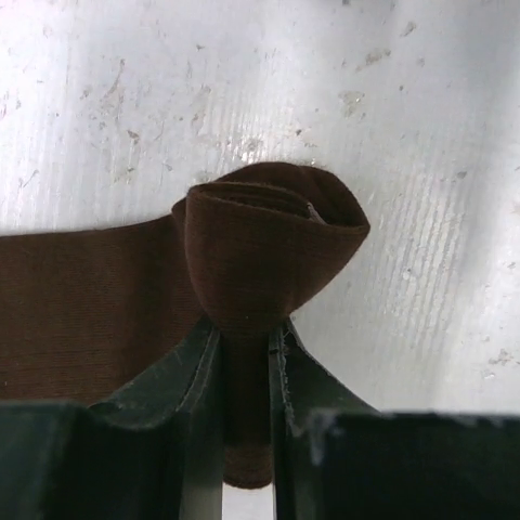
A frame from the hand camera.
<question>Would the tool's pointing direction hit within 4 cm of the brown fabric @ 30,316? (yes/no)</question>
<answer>no</answer>
